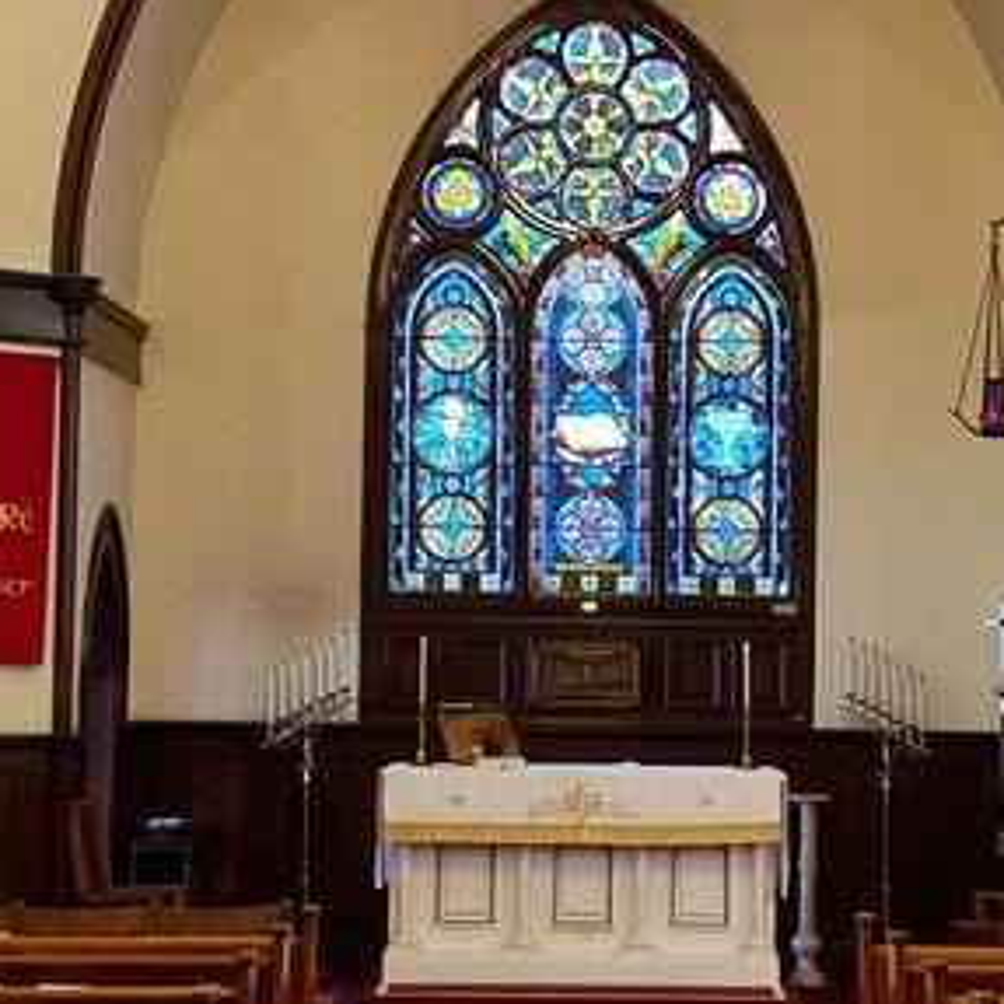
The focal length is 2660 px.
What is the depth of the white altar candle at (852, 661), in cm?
1579.7
